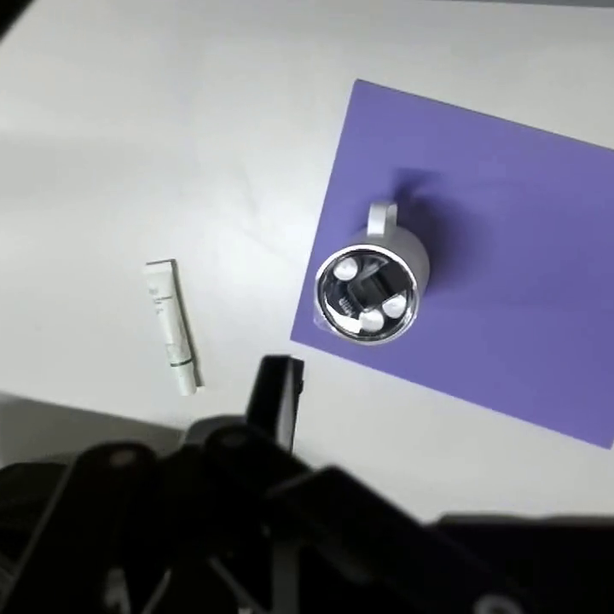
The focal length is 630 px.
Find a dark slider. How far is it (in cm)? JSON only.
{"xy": [379, 286], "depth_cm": 50.3}
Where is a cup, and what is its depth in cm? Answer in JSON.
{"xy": [413, 253], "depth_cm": 52.1}
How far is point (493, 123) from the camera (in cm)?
53.5
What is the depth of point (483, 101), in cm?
53.2
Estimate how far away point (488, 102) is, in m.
0.531
